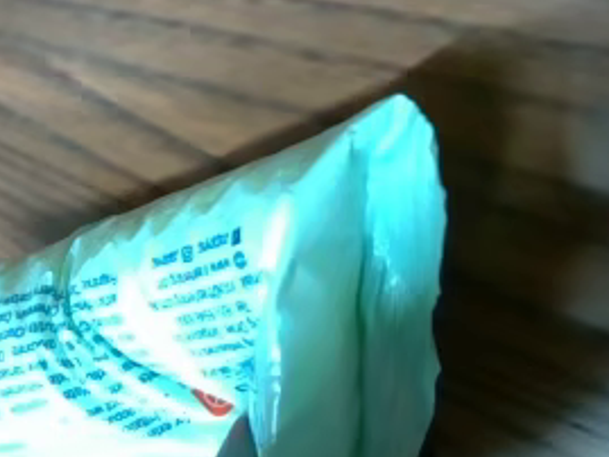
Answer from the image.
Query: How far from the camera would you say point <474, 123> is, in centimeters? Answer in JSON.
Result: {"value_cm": 7.5}
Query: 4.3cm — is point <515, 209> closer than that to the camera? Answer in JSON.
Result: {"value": false}
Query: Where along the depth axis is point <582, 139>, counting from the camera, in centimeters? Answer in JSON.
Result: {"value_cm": 6.9}
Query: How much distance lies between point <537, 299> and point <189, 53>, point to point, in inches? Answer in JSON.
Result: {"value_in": 2.1}
